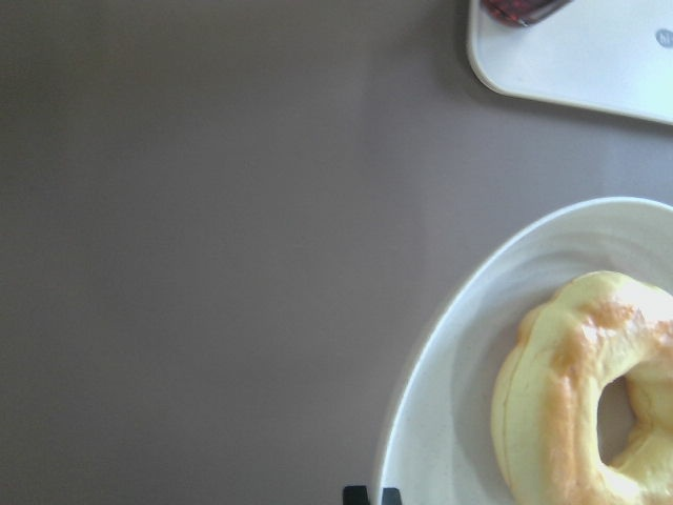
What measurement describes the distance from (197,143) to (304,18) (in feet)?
0.369

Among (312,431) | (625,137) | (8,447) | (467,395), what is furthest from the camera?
(625,137)

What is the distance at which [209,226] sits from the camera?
0.300 m

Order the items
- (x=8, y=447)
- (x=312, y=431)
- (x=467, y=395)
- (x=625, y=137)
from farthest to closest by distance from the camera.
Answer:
(x=625, y=137), (x=312, y=431), (x=8, y=447), (x=467, y=395)

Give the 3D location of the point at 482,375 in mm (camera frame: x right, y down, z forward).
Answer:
(55, 45, 185)

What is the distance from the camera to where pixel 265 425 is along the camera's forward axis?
1.014 ft

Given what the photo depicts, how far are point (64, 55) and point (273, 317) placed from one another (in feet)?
0.634

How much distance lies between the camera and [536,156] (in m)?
0.389

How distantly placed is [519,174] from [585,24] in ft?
0.481

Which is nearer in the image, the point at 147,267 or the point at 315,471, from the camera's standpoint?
the point at 147,267

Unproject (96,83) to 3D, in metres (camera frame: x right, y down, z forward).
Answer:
(-0.139, -0.099, 0.282)

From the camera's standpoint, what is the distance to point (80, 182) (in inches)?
10.94

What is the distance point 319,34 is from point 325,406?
0.814ft

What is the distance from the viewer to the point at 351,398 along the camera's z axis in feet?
1.081

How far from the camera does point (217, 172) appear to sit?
0.302 m

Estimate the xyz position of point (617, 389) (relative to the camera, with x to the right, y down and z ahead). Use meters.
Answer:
(0.113, 0.054, 0.197)

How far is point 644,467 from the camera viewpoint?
0.192m

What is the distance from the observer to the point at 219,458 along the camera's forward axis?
0.981 ft

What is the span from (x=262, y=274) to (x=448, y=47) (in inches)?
8.56

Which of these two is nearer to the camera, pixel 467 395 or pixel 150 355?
pixel 467 395

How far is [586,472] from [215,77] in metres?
0.282

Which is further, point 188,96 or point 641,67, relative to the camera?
point 641,67

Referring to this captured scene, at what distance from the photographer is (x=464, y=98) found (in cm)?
36.7
